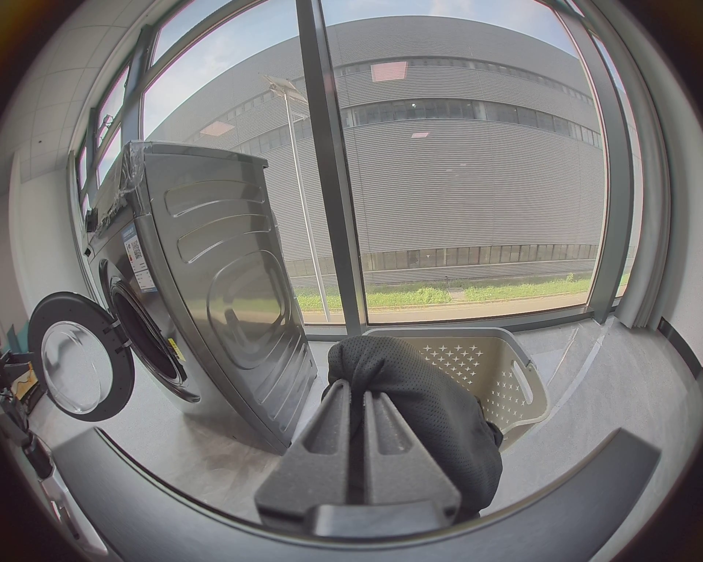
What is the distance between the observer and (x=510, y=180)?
562 millimetres

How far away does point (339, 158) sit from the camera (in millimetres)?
619

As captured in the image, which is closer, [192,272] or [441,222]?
[192,272]

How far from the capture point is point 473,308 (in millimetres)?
784

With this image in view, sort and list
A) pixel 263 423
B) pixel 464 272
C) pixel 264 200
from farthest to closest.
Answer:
pixel 464 272 → pixel 264 200 → pixel 263 423

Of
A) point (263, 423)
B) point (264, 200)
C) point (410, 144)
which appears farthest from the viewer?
point (410, 144)

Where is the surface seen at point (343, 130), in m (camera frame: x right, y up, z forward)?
(-0.037, 0.582, 0.620)

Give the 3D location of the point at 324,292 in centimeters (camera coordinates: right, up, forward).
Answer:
(-13.2, -5.4, 87.0)

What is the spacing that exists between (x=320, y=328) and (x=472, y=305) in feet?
2.459

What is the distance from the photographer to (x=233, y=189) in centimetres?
37.7

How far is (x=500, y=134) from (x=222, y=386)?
1161 mm

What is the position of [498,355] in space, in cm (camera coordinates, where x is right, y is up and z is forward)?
(34.4, -17.7, 36.4)

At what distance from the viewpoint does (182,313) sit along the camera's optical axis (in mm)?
249

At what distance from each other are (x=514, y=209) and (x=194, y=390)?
120.8 cm

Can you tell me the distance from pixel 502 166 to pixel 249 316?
3.274ft

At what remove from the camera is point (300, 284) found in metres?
0.872

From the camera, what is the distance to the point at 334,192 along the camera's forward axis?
0.625 m

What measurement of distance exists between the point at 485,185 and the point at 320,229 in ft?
2.242

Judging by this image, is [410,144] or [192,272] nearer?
[192,272]

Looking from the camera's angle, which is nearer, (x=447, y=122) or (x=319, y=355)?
(x=447, y=122)

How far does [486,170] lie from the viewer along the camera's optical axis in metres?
0.574

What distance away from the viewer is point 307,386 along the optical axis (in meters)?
0.669

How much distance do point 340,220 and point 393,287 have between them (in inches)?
15.10
